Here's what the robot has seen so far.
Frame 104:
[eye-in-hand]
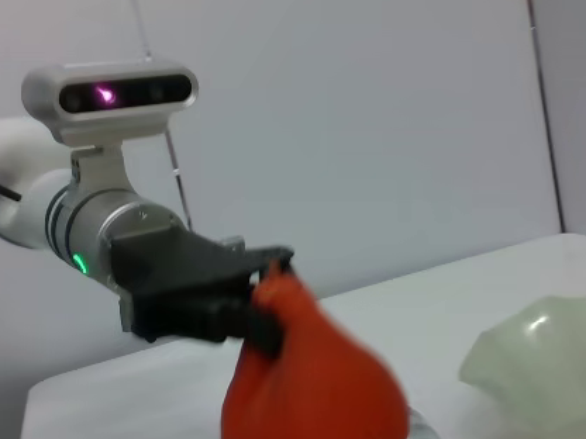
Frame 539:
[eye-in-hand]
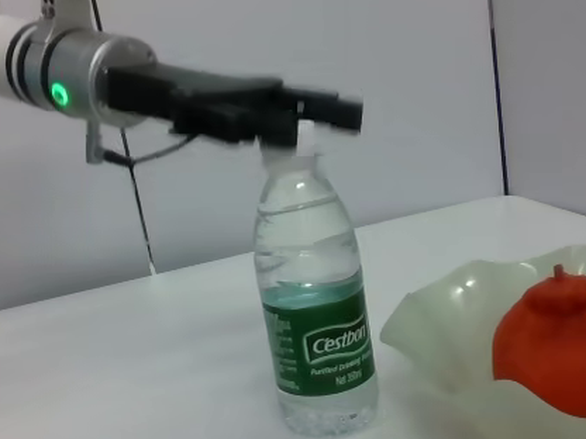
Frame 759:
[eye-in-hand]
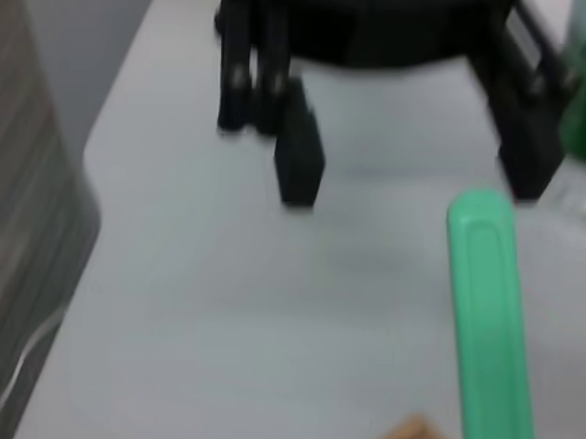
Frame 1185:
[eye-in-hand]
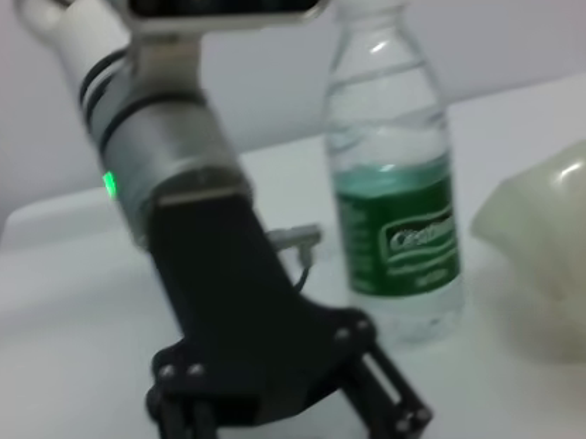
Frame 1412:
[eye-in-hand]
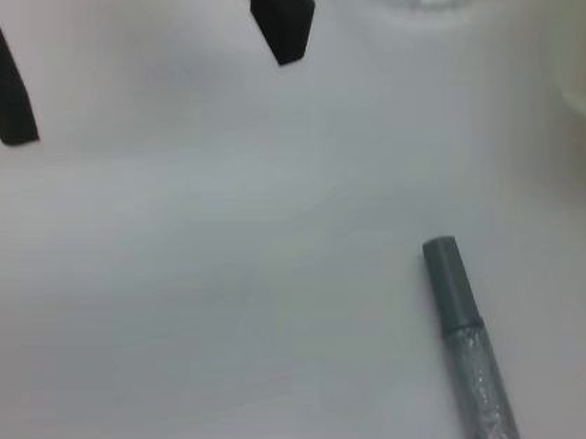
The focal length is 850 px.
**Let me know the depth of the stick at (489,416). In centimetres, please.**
25.4 cm from the camera.

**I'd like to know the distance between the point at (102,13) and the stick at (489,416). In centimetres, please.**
I'd say 21.8 cm.

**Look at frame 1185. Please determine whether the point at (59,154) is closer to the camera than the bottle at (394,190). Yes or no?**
no

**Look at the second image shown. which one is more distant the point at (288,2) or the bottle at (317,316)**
It's the point at (288,2).

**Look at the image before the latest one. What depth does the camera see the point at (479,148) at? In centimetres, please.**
About 70.1 cm.

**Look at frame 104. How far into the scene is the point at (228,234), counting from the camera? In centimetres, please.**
The point at (228,234) sits about 89.3 cm away.

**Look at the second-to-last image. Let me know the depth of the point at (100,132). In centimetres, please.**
About 36.9 cm from the camera.

